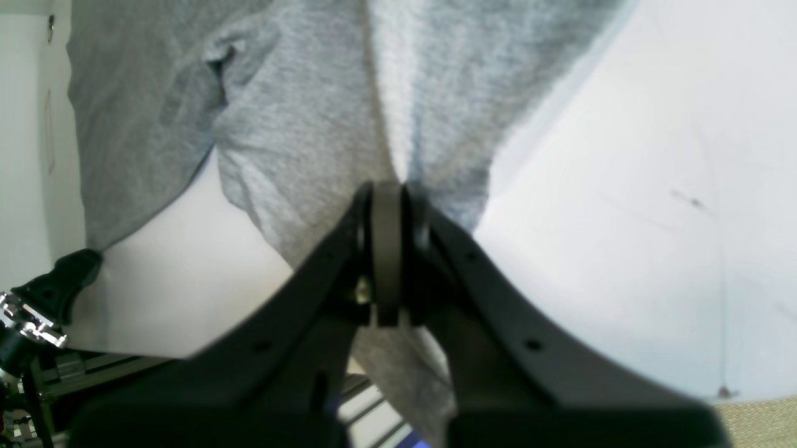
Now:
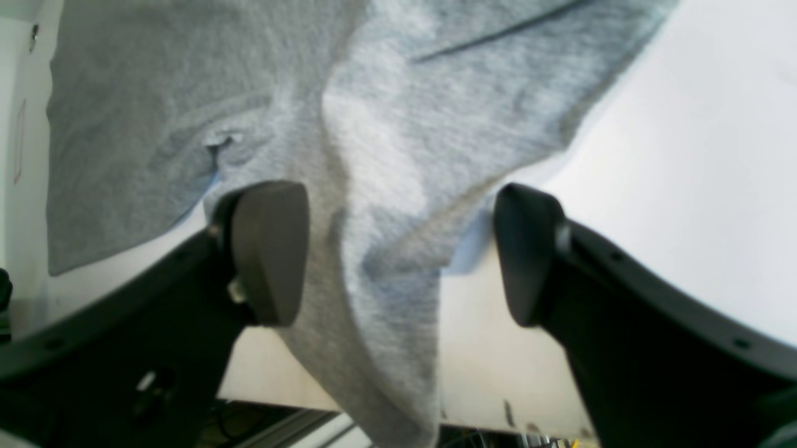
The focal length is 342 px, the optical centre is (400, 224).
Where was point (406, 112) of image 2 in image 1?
out of view
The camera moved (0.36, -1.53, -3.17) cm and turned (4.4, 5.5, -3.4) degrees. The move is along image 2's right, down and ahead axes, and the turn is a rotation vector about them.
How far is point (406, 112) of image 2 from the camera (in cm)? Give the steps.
In image 1: out of view, so can't triangulate
Depth: about 11.9 cm
